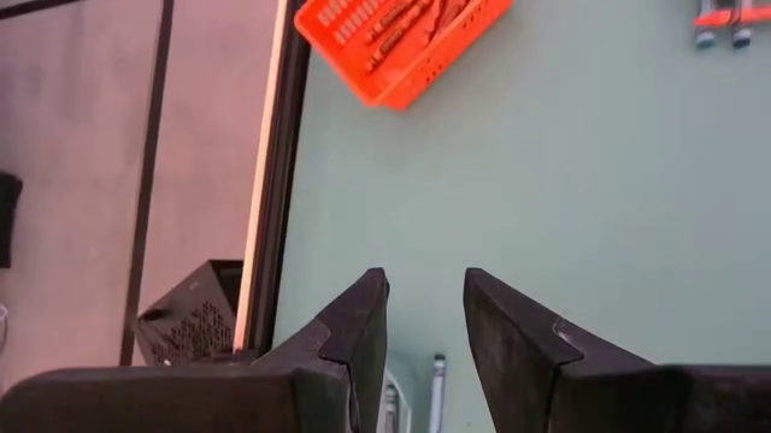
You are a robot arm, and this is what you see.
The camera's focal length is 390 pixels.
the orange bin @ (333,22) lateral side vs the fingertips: left
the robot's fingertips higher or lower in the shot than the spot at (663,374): higher
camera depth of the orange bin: 34 cm
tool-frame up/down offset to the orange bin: up 10 cm
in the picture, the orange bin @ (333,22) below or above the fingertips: above
